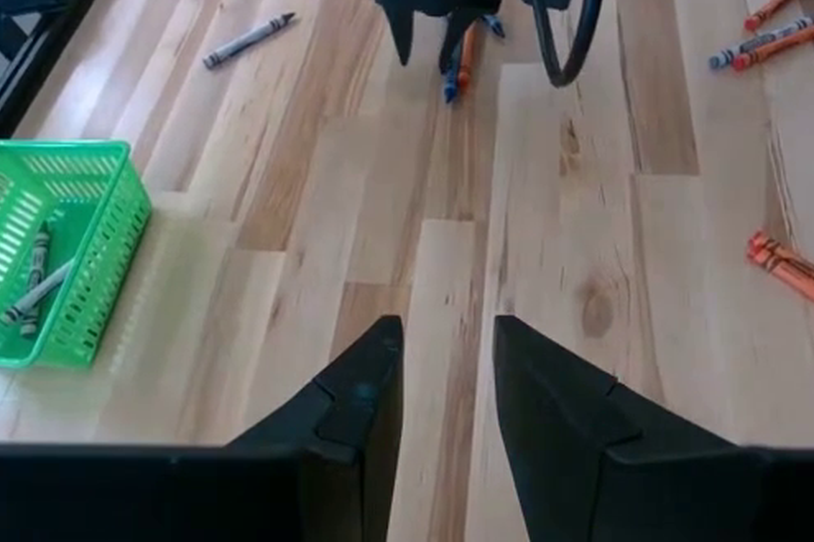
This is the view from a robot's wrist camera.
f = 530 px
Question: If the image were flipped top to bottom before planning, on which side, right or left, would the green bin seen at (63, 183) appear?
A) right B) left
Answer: B)

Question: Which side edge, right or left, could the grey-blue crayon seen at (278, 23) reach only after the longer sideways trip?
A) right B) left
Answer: A)

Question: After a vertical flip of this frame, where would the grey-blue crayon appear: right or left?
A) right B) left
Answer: B)

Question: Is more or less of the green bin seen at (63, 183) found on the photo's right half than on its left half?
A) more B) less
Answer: B)

